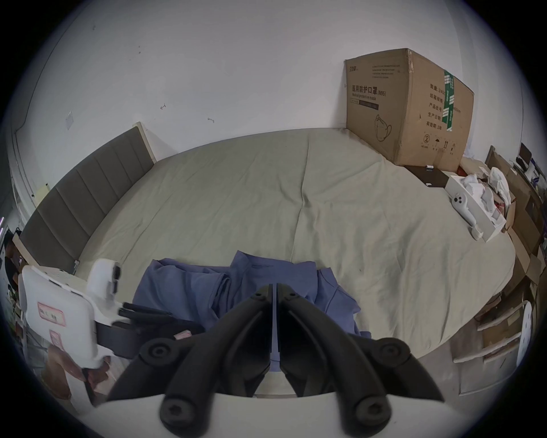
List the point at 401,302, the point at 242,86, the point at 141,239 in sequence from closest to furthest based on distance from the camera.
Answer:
the point at 401,302 < the point at 141,239 < the point at 242,86

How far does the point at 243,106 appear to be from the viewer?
86.9 cm

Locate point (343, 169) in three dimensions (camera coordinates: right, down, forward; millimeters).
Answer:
(240, -171, 507)

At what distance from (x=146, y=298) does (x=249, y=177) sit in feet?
1.501

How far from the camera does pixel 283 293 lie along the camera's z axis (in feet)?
0.303

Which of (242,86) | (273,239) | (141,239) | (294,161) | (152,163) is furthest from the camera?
(152,163)

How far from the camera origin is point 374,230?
12.30 inches

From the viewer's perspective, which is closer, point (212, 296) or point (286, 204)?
point (212, 296)

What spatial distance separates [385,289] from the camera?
220 mm

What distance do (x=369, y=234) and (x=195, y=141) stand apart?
1.212 meters

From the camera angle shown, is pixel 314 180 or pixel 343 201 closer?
pixel 343 201

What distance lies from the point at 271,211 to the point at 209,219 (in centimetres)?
16.6

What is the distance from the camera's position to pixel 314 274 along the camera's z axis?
235 mm

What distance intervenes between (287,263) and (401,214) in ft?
1.066

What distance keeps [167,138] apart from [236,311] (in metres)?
1.363

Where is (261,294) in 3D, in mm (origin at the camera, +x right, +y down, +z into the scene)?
(-7, 46, 93)

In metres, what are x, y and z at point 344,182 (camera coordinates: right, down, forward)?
(0.213, -0.112, 0.451)

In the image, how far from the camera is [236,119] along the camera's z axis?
932mm

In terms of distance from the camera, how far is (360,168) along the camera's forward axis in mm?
503

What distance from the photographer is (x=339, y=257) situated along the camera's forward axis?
28.2cm

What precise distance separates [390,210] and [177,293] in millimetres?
499

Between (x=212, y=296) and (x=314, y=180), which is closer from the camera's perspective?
(x=212, y=296)

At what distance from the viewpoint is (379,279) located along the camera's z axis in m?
0.234
